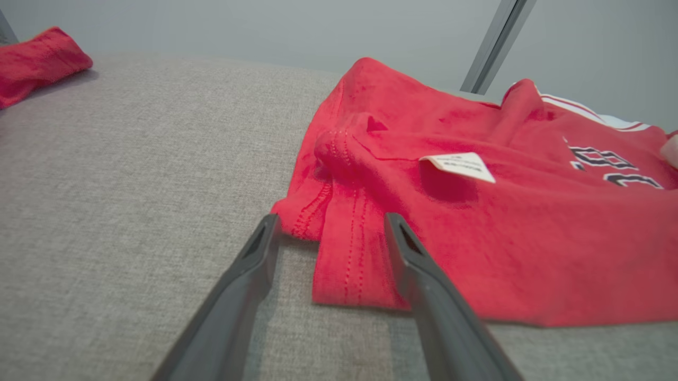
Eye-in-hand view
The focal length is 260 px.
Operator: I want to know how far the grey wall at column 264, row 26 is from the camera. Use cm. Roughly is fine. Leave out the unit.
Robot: 49
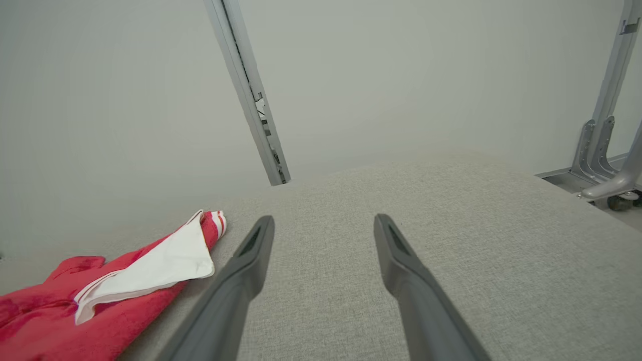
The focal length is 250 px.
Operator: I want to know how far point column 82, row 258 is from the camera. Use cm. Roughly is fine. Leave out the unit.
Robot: 31
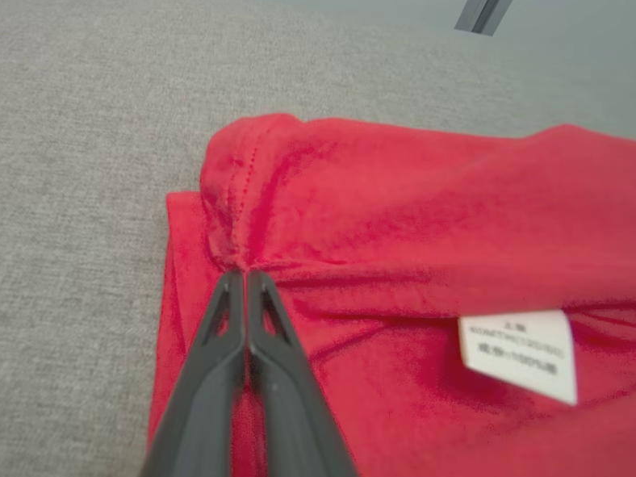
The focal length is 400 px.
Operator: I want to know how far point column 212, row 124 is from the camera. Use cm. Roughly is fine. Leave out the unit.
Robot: 16
